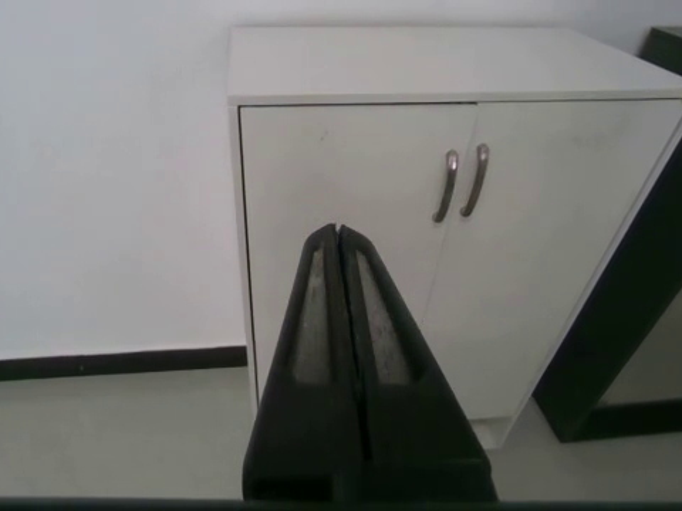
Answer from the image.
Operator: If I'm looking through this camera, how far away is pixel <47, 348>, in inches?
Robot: 37.9 in from the camera.
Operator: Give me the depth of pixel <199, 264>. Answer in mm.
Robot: Maybe 896 mm.
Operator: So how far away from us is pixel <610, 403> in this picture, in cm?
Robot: Maybe 100.4 cm.
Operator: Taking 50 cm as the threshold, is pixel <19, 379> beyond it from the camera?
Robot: Yes.
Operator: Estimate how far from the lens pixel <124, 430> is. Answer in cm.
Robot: Maybe 95.6 cm.
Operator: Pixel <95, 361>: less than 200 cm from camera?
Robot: Yes.
